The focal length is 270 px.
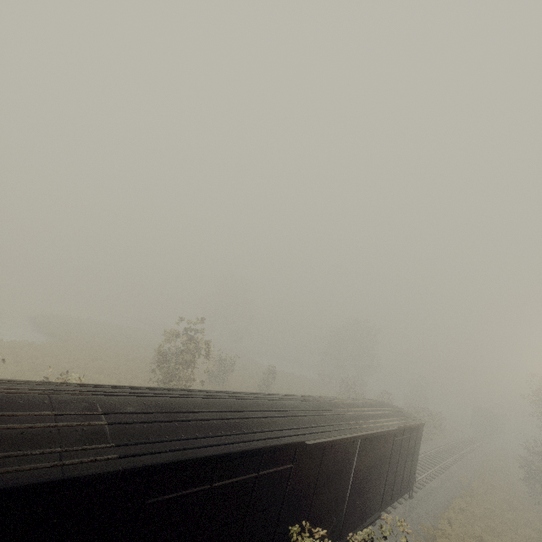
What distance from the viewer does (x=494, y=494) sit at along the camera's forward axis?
23.2 m

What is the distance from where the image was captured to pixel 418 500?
17.0 meters

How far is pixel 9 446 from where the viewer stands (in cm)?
352

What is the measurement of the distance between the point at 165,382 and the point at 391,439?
1405cm

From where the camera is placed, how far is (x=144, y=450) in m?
4.46

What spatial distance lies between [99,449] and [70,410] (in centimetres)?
105

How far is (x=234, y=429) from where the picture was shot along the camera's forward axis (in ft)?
20.5

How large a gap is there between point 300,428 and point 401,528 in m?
3.16

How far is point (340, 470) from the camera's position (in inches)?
350

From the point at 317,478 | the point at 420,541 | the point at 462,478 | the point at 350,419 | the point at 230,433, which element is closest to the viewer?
the point at 230,433

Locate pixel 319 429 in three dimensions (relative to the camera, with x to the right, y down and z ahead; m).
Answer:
(1.50, 4.89, 8.35)

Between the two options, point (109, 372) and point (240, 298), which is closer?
point (109, 372)

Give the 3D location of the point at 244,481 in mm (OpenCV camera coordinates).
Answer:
(-571, 4502, 5797)

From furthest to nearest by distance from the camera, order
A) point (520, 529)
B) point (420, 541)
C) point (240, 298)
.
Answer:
point (240, 298), point (520, 529), point (420, 541)

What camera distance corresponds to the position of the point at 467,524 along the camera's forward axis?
16375 millimetres

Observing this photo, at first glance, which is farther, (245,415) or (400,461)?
(400,461)

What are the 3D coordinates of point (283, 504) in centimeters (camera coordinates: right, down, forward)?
(31, 583, 677)

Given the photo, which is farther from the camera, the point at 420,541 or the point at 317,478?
the point at 420,541

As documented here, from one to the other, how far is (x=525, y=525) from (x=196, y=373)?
1208 inches

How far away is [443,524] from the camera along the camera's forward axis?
1504 cm
